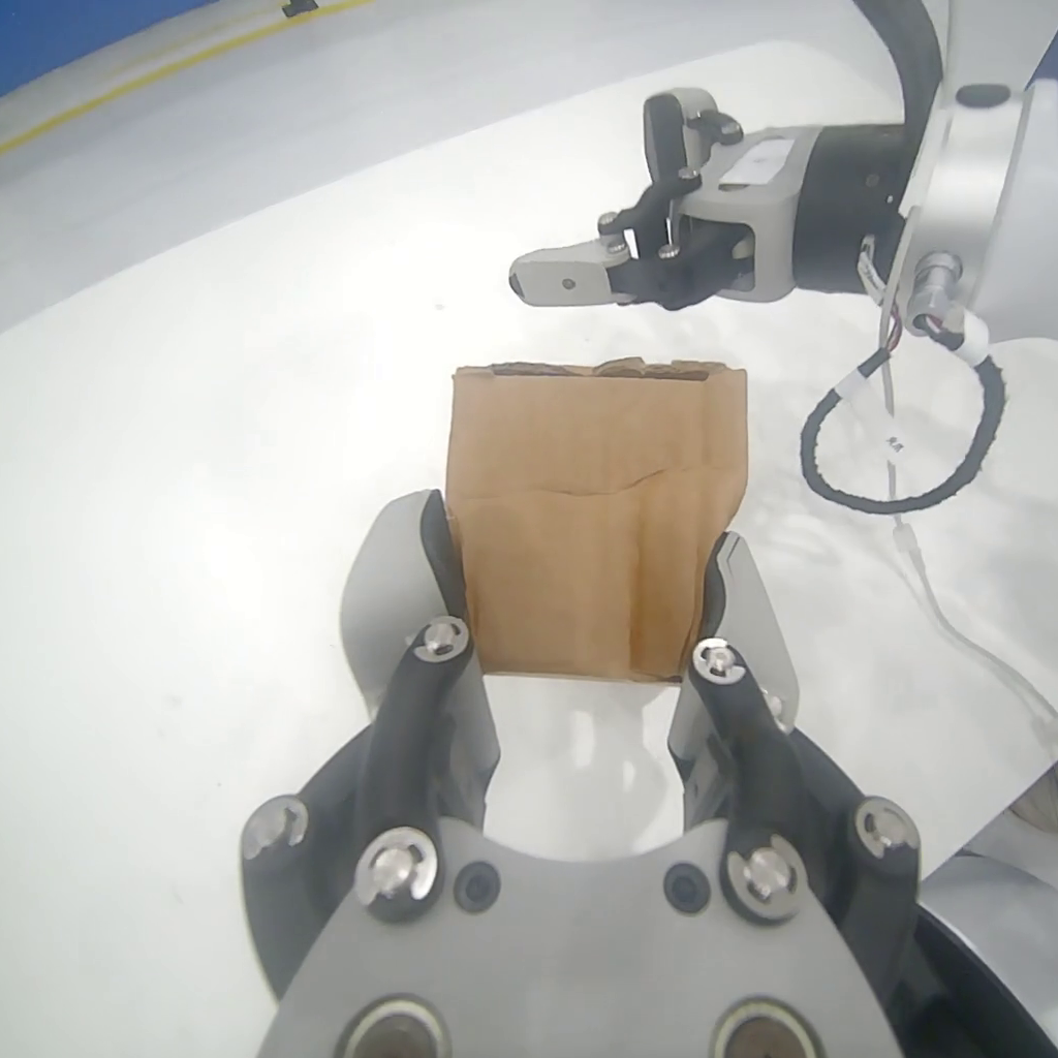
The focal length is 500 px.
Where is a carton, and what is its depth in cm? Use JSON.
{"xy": [593, 526], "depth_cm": 11.9}
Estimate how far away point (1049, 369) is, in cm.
30.9
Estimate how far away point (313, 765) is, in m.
0.23
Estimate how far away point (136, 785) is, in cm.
22.5
